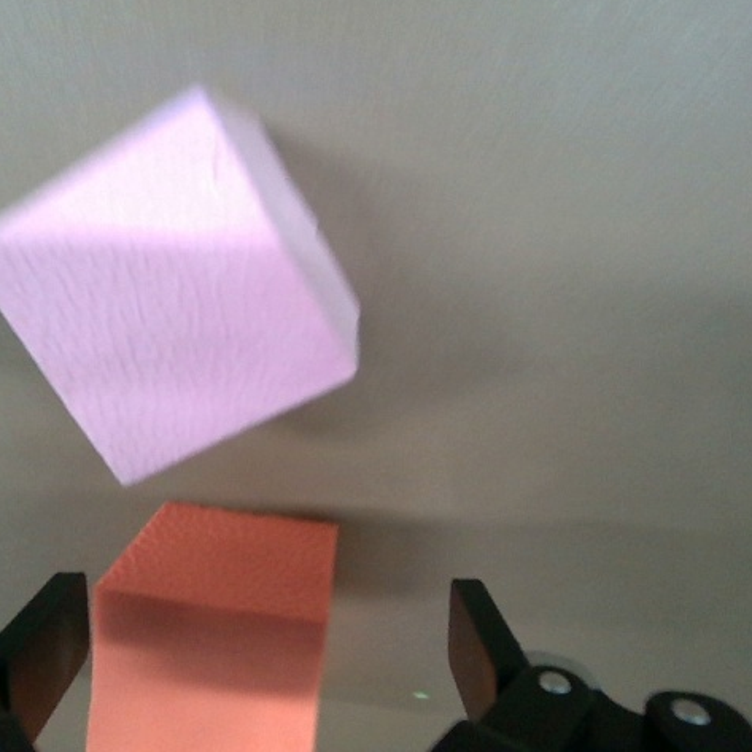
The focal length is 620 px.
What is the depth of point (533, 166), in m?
0.162
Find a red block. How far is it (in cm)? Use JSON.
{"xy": [218, 624], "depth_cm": 14.7}
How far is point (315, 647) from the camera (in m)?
0.147
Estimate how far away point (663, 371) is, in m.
0.176
